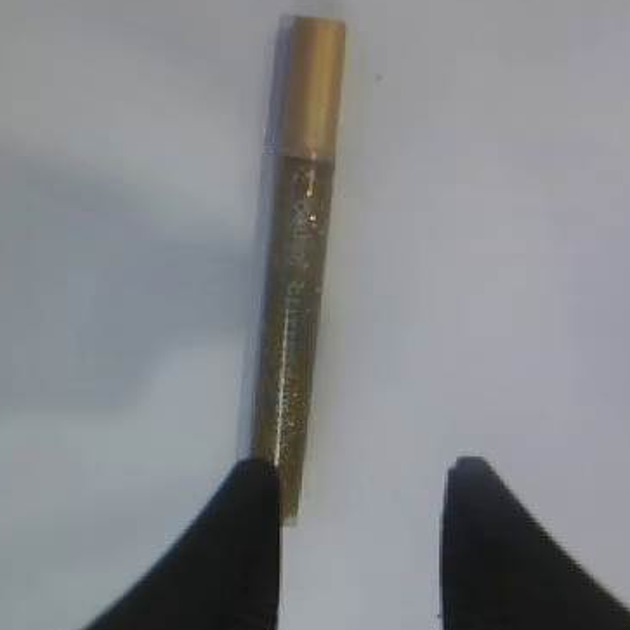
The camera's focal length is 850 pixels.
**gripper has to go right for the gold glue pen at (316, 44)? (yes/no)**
No

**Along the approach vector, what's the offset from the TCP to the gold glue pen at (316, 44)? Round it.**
11 centimeters

